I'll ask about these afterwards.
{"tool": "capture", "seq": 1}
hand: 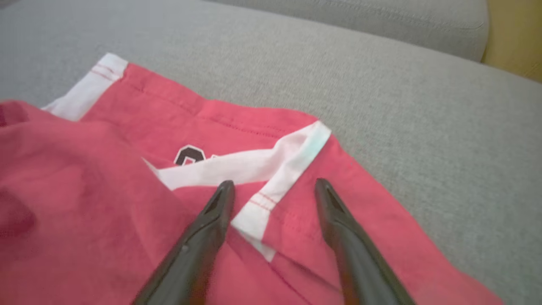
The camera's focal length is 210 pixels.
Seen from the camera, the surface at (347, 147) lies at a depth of 133 mm.
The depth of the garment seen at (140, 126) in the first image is 132 mm.
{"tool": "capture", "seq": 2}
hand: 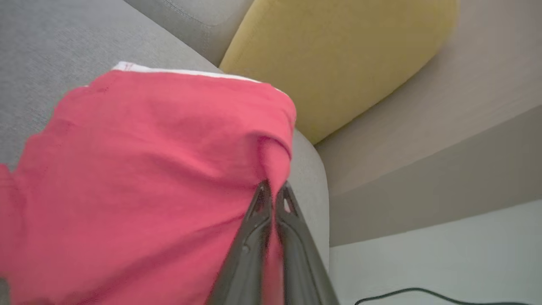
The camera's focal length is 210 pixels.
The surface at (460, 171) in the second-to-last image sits 124 mm from the camera.
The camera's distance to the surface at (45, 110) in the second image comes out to 161 mm.
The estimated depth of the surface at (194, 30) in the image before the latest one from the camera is 216 mm.
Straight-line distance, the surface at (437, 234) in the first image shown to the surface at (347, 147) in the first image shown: 67 mm.
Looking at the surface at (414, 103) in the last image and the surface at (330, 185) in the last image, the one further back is the surface at (330, 185) in the last image.
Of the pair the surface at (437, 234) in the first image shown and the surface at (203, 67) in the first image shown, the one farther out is the surface at (203, 67) in the first image shown.
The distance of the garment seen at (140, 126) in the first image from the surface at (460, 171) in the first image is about 201 mm.
